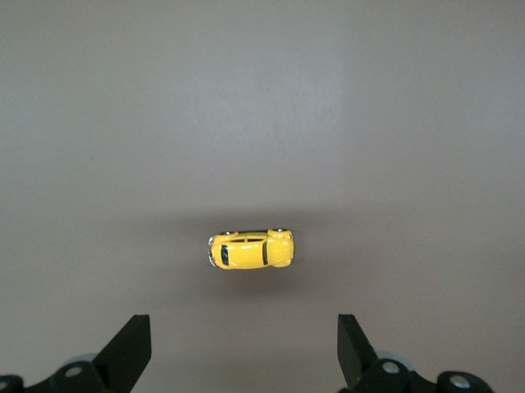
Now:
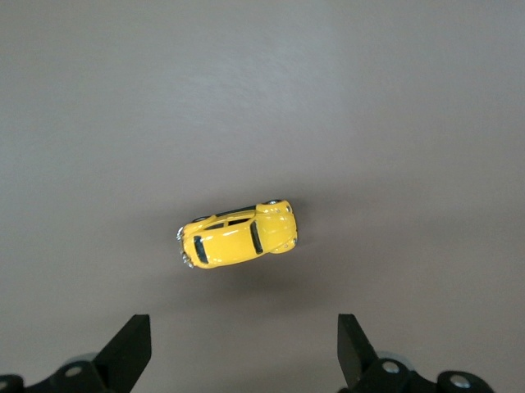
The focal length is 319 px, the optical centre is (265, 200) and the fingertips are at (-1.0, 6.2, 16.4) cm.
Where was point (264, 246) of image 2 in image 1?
[269, 260]
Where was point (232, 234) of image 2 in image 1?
[248, 248]
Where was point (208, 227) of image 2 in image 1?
[233, 240]
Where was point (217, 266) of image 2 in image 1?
[233, 268]
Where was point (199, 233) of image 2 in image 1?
[226, 243]
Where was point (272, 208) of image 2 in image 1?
[279, 234]
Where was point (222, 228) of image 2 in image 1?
[243, 243]
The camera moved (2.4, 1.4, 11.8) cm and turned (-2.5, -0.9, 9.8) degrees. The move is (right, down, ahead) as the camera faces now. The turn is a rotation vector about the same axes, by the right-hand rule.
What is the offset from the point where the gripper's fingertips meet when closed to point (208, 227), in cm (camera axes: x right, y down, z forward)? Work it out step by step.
Match in image 1: (233, 240)
Lens distortion: small
With the camera's turn undone = (233, 240) rotated by (2.5, 0.9, -9.8) degrees = (244, 230)
Disparity in x = 244 − 208 = 36 px
Pixels from centre = 244 − 265 = -21 px
Depth = (focal length × move right − pixels from centre × move ahead) / disparity = (319 × 2.4 − (-21) × 11.8) / 36 = (765.6 − (-247.8)) / 36 = 1013.4 / 36 = 28.1 cm
Right of the camera = (x − centre x) × depth / focal length = (208 − 265) × 28.1 / 319 = -5.0 cm
Down from the camera = (y − centre y) × depth / focal length = (227 − 200) × 28.1 / 319 = 2.4 cm
From the fingertips = (right, down, depth) − fingertips = (-5.0, 2.4, 28.1) − (-1.0, 6.2, 16.4) = (-4.0, -3.8, 11.7) cm
Would the fingertips close on that exact spot? no
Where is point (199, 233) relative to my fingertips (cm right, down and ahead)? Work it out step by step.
Match in image 1: (226, 243)
Lens distortion: small
With the camera's turn undone = (226, 243) rotated by (2.5, 0.9, -9.8) degrees = (238, 234)
Disparity in x = 238 − 199 = 39 px
Pixels from centre = 238 − 265 = -27 px
Depth = (focal length × move right − pixels from centre × move ahead) / disparity = (319 × 2.4 − (-27) × 11.8) / 39 = (765.6 − (-318.6)) / 39 = 1084.2 / 39 = 27.8 cm
Right of the camera = (x − centre x) × depth / focal length = (199 − 265) × 27.8 / 319 = -5.8 cm
Down from the camera = (y − centre y) × depth / focal length = (233 − 200) × 27.8 / 319 = 2.9 cm
From the fingertips = (right, down, depth) − fingertips = (-5.8, 2.9, 27.8) − (-1.0, 6.2, 16.4) = (-4.8, -3.3, 11.4) cm
Would the fingertips close on that exact spot? no
